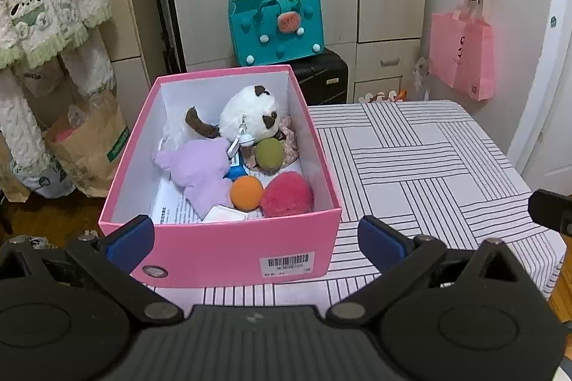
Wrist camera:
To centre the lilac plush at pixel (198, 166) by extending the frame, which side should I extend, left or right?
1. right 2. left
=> 2.
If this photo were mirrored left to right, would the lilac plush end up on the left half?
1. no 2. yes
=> 1.
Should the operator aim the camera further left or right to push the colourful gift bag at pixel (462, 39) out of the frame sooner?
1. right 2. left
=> 2.
